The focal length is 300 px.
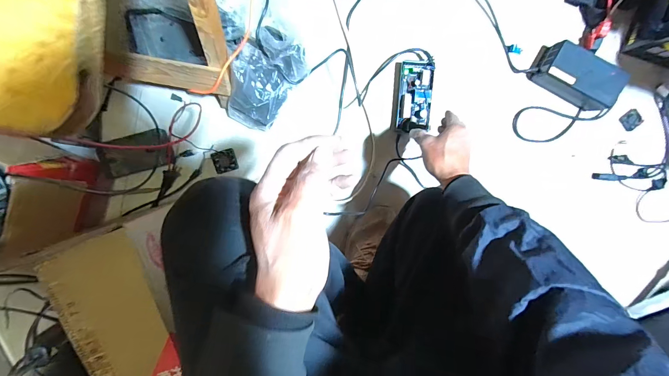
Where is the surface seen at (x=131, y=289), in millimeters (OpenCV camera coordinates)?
(-294, 146, 437)

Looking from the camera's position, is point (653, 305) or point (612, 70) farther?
point (653, 305)

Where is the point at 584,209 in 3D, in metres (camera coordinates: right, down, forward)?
(0.618, 0.052, 0.749)

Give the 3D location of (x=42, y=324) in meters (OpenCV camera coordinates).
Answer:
(-0.480, 0.224, 0.498)

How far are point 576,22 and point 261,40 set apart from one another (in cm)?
67.3

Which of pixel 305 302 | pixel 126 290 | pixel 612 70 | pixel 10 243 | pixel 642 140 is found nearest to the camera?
pixel 305 302

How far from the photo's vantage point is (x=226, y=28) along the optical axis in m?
0.59

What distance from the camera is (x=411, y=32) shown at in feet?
2.21

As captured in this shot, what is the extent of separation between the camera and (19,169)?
50.1cm

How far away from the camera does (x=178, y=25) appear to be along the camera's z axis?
62.1 centimetres

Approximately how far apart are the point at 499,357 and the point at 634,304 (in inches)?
31.20

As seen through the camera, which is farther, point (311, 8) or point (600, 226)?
point (600, 226)

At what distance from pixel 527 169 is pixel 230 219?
28.88 inches

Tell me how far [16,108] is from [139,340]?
419 mm

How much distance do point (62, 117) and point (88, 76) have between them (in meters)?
0.02

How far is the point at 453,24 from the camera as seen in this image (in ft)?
2.18

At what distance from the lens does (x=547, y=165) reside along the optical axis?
72.8cm

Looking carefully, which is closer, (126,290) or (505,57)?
(126,290)

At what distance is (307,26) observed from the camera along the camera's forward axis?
63.2cm

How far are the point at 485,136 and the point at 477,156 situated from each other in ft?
0.17

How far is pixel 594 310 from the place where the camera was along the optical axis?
253 millimetres

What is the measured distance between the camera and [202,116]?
67.1cm

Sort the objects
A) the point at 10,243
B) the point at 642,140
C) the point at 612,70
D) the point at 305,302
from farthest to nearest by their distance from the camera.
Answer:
the point at 642,140 → the point at 612,70 → the point at 10,243 → the point at 305,302
